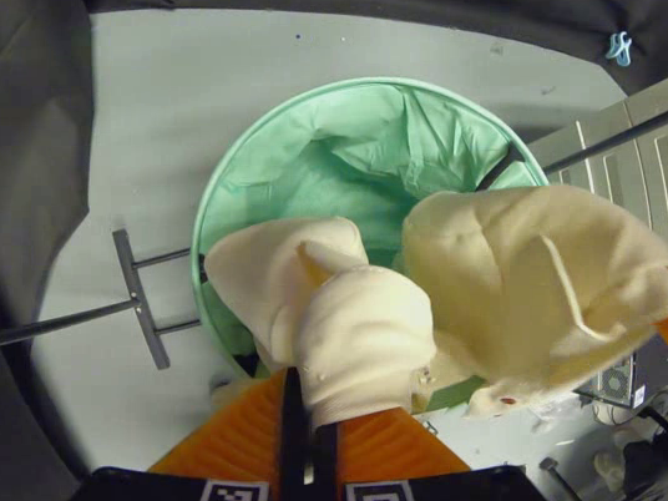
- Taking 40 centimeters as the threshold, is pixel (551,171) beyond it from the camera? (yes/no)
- yes
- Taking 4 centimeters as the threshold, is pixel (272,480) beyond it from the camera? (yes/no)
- yes
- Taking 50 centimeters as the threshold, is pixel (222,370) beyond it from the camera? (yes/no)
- yes
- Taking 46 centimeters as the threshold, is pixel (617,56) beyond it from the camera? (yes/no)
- yes
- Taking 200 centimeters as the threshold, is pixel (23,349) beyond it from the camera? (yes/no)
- no
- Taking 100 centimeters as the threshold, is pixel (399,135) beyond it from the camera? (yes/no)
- no
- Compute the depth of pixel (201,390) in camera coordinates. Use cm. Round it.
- around 82 centimeters
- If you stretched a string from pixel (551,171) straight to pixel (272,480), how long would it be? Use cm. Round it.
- around 84 centimeters
